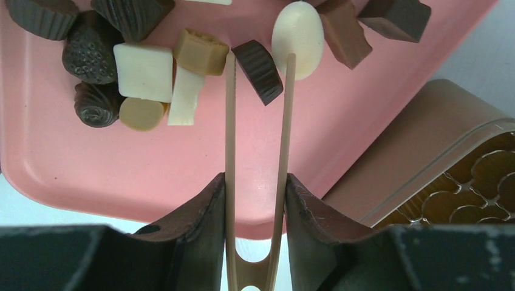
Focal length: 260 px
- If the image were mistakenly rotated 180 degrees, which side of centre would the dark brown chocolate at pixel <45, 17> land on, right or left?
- Right
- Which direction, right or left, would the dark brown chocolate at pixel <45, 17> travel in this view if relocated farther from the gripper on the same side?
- Left
